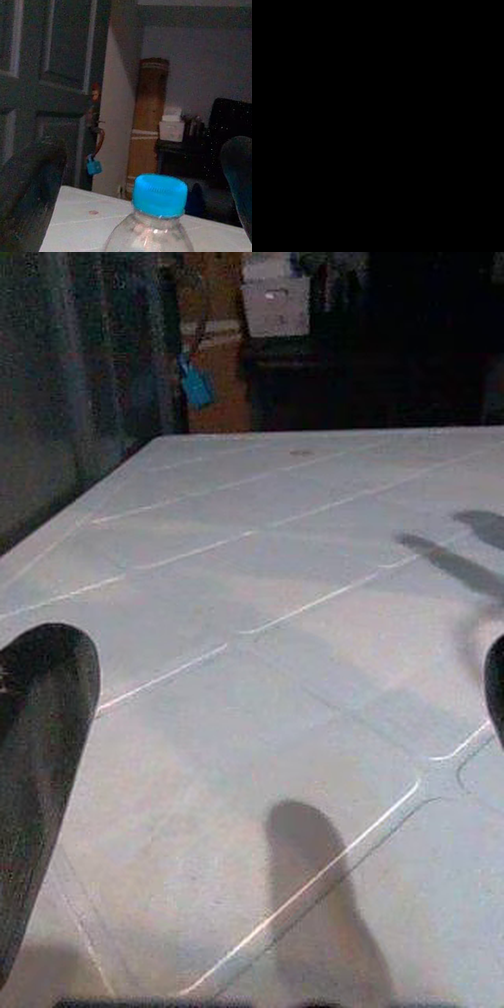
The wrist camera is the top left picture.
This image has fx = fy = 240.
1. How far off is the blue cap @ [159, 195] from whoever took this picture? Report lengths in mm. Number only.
121
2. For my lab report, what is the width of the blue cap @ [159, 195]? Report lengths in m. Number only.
0.028
